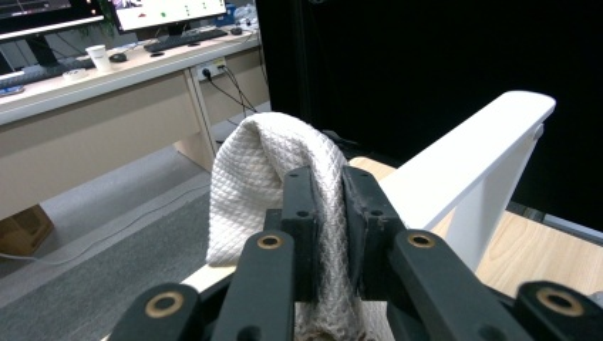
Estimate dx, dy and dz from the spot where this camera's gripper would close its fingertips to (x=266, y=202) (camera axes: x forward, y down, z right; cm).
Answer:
(4.9, 0.9, -2.8)

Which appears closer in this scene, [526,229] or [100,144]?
[526,229]

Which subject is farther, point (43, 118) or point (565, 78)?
point (43, 118)

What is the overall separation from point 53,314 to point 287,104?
4.544ft

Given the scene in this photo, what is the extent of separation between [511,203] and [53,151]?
6.422 ft

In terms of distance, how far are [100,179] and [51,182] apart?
0.78m

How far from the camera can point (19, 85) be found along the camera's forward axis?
49.08 inches

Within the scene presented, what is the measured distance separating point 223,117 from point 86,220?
0.96 m

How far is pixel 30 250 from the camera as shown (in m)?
1.51

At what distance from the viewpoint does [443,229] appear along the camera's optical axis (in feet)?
1.77

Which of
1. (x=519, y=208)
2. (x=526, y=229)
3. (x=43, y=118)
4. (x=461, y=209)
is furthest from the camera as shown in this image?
(x=519, y=208)

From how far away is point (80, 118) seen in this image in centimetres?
127.6

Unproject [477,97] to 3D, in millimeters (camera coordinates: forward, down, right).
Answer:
(1143, -274, 655)

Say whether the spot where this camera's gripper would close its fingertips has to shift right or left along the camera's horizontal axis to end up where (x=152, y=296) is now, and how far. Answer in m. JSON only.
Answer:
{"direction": "left", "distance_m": 0.037}

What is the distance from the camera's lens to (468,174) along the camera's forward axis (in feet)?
0.57

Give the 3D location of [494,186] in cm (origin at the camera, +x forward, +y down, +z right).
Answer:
(27.7, 1.4, 17.4)

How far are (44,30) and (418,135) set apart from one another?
5.865ft

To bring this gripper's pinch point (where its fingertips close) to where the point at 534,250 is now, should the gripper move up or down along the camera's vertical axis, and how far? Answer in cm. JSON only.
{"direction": "down", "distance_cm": 11.9}

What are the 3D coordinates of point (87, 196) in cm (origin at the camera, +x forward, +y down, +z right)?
(188.7, 16.0, -131.8)

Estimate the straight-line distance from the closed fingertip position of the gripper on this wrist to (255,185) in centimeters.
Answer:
5.8

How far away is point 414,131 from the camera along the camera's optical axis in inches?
54.62

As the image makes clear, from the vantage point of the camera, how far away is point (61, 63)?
1483 millimetres

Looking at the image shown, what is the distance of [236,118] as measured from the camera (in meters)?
2.34

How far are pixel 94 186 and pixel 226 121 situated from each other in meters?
1.01

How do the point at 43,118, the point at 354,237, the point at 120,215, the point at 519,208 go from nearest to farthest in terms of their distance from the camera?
the point at 354,237, the point at 43,118, the point at 519,208, the point at 120,215

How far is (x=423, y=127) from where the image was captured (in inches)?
53.13
